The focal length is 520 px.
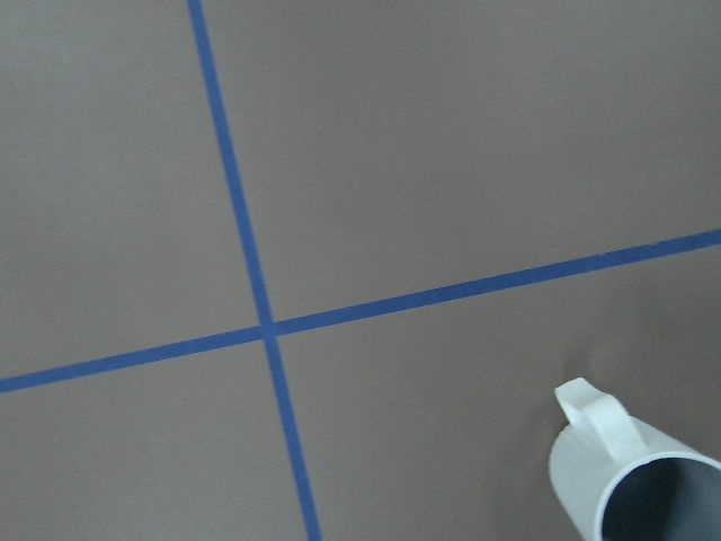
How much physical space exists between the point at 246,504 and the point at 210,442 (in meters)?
0.051

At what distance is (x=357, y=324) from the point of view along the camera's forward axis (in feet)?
1.195

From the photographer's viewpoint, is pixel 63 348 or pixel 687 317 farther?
pixel 63 348

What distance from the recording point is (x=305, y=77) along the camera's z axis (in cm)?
36.8

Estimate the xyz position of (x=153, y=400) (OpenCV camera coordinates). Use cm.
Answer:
(-14.9, 9.2, 37.7)

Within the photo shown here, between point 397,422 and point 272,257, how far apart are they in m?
0.144

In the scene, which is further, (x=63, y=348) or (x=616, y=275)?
(x=63, y=348)

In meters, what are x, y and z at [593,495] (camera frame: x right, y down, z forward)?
(0.121, 0.116, 0.273)

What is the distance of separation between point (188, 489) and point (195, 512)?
0.055 ft

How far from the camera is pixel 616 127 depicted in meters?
0.348

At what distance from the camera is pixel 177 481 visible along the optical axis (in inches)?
14.79

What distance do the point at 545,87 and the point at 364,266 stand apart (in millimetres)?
172

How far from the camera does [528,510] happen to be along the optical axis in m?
0.352

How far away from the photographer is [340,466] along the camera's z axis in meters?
0.365

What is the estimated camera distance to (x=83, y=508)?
38.2cm

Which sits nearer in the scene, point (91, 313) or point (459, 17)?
point (459, 17)

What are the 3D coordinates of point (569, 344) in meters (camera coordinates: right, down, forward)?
(0.139, 0.047, 0.350)

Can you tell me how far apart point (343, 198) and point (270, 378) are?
13.6 centimetres

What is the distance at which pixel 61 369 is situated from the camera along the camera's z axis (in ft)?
1.260

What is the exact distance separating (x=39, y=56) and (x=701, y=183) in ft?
1.557

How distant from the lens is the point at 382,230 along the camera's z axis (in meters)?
0.363
